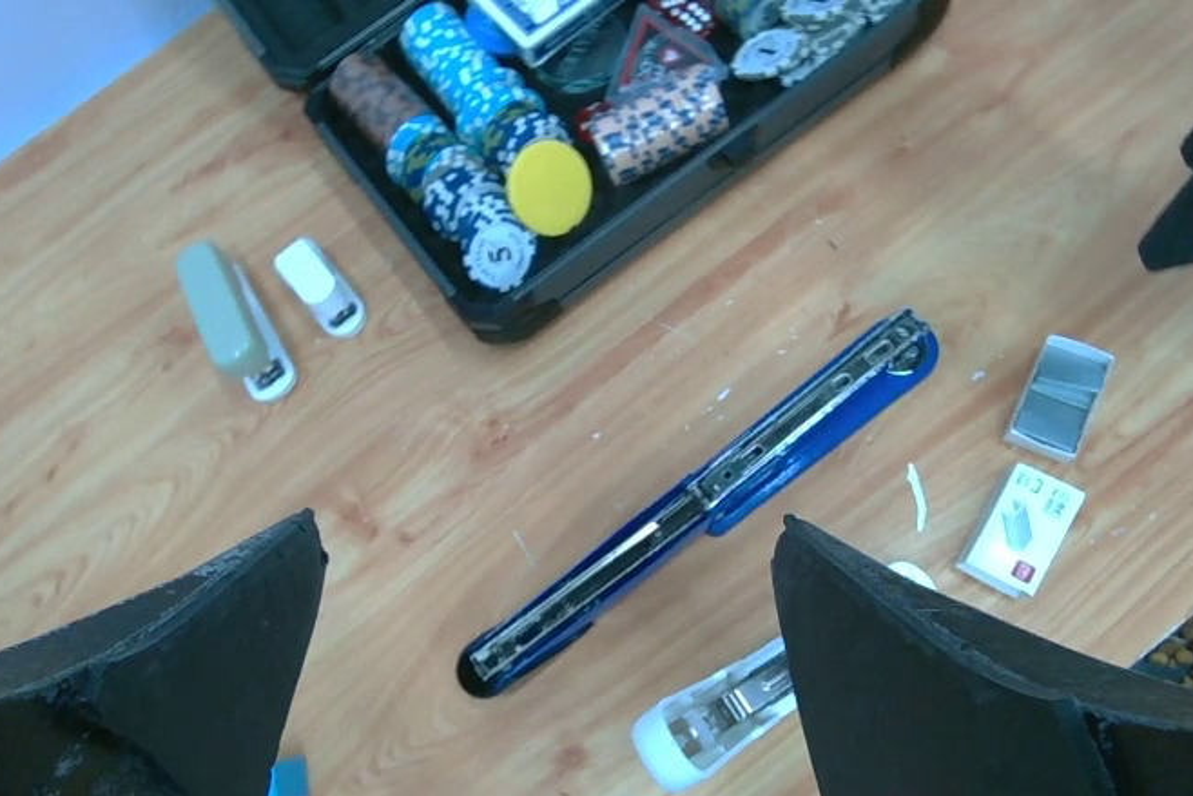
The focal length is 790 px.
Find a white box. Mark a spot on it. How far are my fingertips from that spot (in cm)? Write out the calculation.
Where the fingertips would meet: at (546, 534), depth ≈ 14.9 cm
White box: at (1018, 539), depth ≈ 34.5 cm
Ahead = object depth − fingertip depth = 34.5 − 14.9 = 19.6 cm
Right of the fingertips ≈ 20.7 cm
Down from the fingertips ≈ 2.6 cm
Distance = √(ahead² + right² + down²) = √(19.6² + 20.7² + 2.6²) = 28.6 cm
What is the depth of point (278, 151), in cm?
52.9
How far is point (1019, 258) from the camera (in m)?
0.40
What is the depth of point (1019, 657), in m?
0.09
